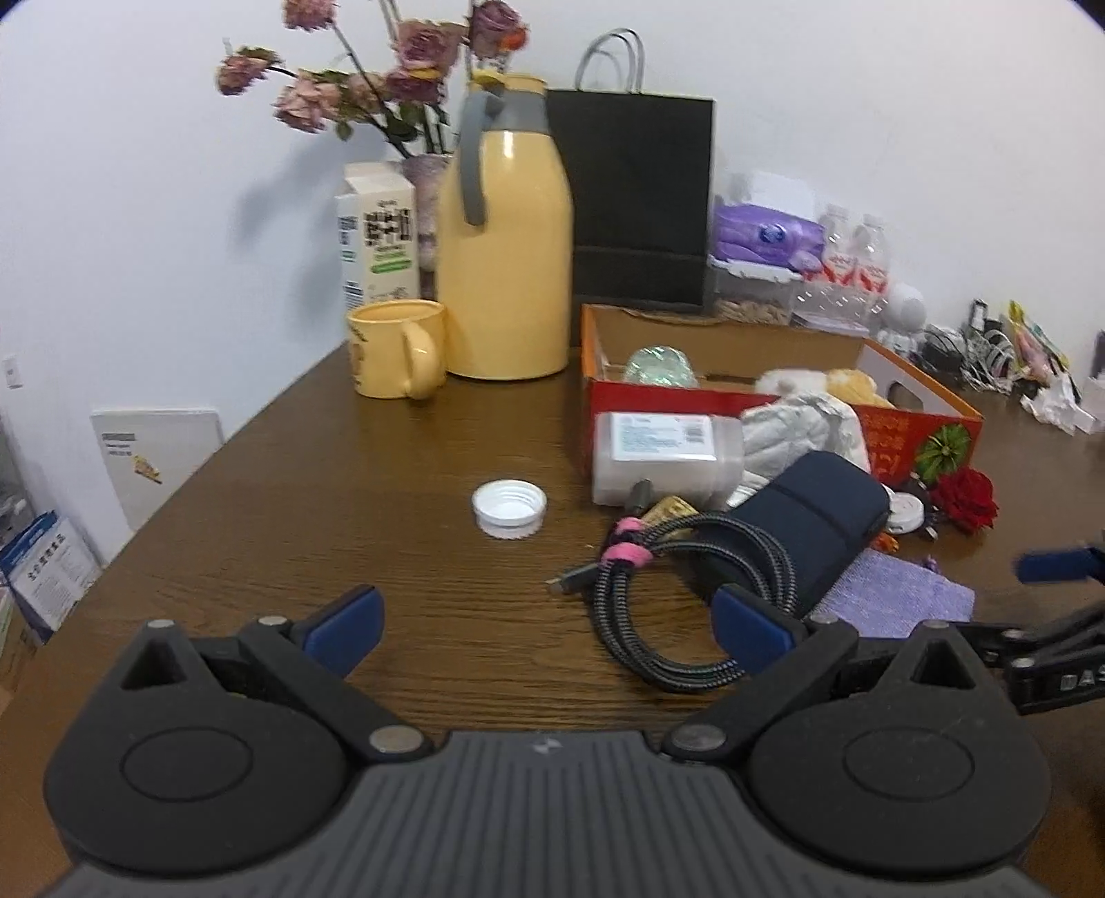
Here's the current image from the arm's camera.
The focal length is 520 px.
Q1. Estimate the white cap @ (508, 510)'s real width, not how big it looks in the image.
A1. 4.0 cm

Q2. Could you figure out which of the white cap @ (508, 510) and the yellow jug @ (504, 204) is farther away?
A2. the yellow jug

